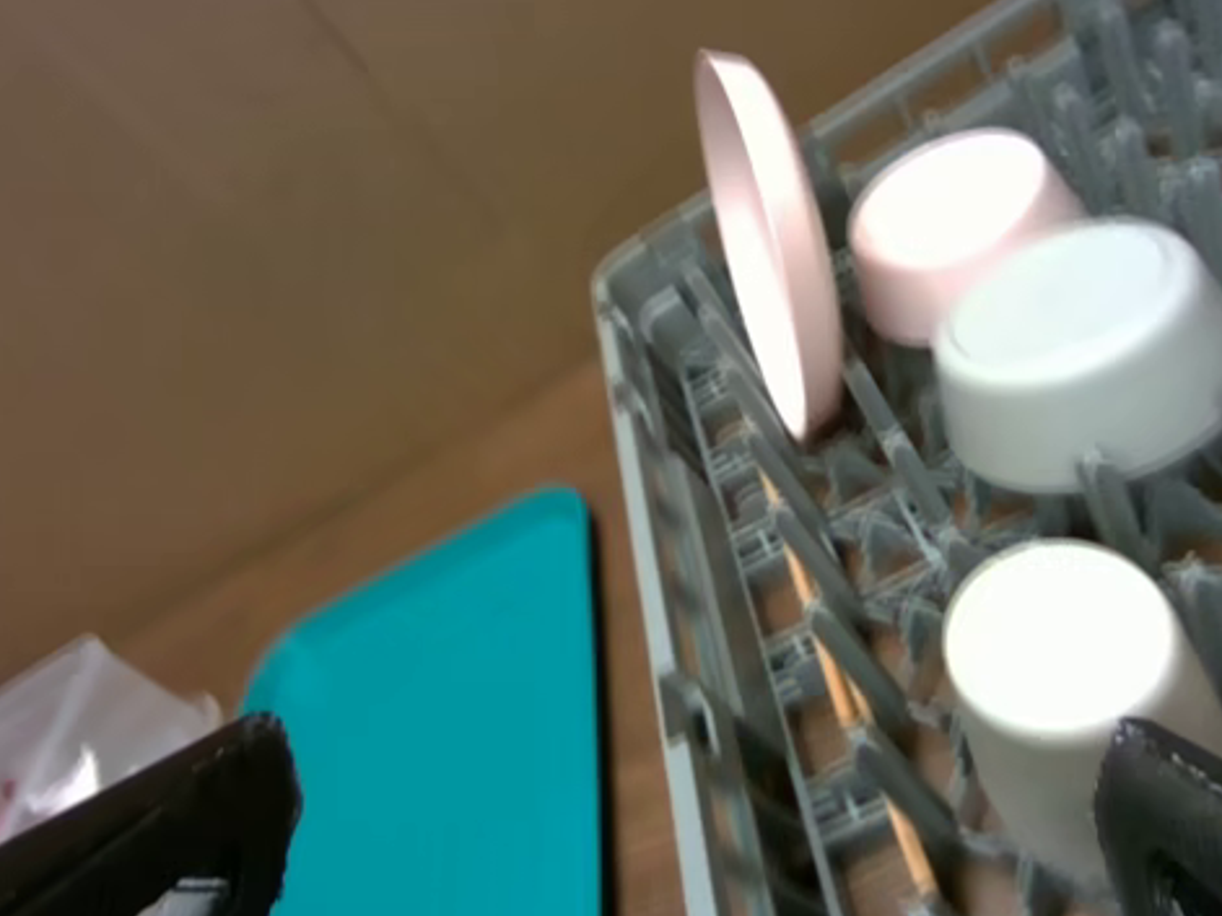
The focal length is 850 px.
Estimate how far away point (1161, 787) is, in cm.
8.3
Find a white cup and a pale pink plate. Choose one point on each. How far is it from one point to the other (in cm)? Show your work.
White cup: pixel (1096, 341), depth: about 28.6 cm
Pale pink plate: pixel (743, 118), depth: about 32.9 cm
Difference across the image: about 15.0 cm
Depth difference = 32.9 - 28.6 = 4.3 cm
Straight-line distance = sqrt(difference across the image^2 + depth difference^2) = sqrt(15.0^2 + 4.3^2) = 15.6 cm
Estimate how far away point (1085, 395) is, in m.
0.29
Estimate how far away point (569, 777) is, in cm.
42.2
